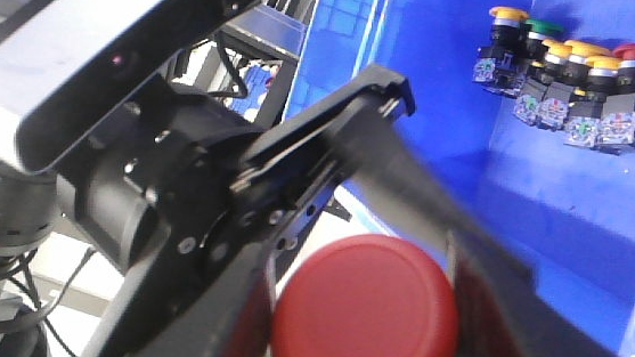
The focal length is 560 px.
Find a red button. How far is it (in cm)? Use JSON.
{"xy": [365, 323], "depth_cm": 9.5}
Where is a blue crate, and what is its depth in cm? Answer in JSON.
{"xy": [537, 210], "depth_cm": 46.9}
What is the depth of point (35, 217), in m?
0.283
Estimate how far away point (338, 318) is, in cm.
9.6
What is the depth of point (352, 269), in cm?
10.1
